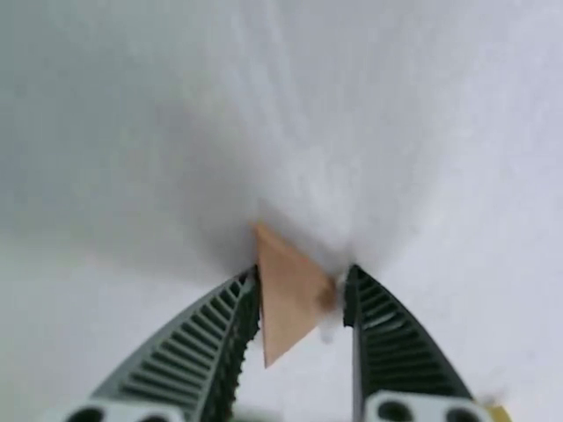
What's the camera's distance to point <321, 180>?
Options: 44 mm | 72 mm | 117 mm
117 mm

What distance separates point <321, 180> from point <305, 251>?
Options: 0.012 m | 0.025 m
0.025 m

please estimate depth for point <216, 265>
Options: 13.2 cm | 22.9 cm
13.2 cm

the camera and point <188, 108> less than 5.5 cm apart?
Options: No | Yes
No

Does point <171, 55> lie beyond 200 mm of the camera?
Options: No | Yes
No

